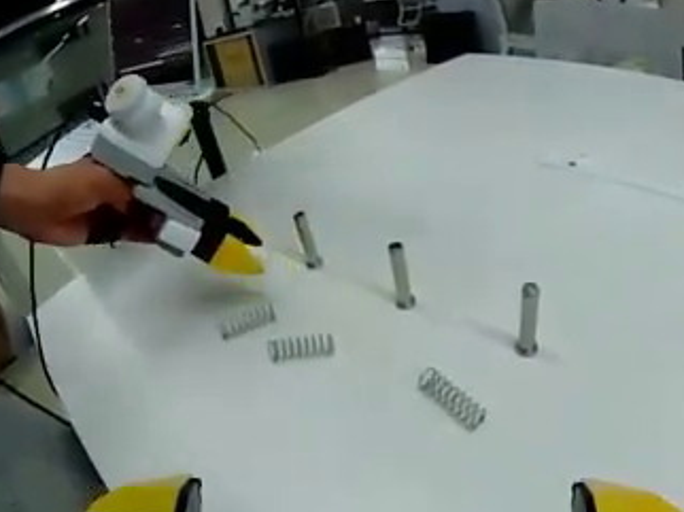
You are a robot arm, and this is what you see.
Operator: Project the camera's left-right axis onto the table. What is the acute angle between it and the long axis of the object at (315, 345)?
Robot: 3°
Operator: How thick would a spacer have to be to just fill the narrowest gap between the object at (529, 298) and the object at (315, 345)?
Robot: 5 in
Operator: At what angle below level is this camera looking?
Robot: 34°
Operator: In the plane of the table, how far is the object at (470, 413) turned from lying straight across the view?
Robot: 57°
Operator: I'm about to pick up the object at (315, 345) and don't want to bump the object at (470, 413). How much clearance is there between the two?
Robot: 3 in
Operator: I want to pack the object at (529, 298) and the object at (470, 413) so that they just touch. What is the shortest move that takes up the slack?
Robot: 2 in
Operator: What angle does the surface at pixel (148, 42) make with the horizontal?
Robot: 78°
